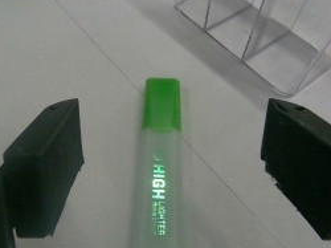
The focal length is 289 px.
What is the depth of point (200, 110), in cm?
19.5
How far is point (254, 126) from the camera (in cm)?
18.7
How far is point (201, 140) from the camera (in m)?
0.18
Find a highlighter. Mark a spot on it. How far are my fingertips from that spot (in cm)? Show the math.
Where the fingertips would meet: at (169, 118), depth ≈ 11.2 cm
Highlighter: at (158, 162), depth ≈ 16.0 cm
Ahead = object depth - fingertip depth = 16.0 - 11.2 = 4.8 cm
Right of the fingertips ≈ -0.2 cm
Down from the fingertips ≈ 2.7 cm
Straight-line distance = sqrt(ahead^2 + right^2 + down^2) = sqrt(4.8^2 + (-0.2)^2 + 2.7^2) = 5.5 cm
